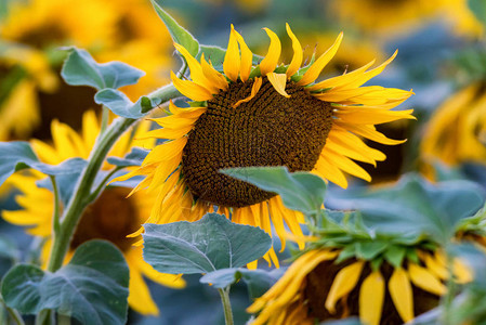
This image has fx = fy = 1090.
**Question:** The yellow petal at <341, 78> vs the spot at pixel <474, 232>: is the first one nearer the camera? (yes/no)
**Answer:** No.

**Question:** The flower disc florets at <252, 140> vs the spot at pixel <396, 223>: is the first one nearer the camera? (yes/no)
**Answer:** No.

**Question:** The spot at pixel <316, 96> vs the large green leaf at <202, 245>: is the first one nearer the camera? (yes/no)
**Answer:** No.

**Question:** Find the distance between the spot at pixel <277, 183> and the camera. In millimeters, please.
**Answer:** 809

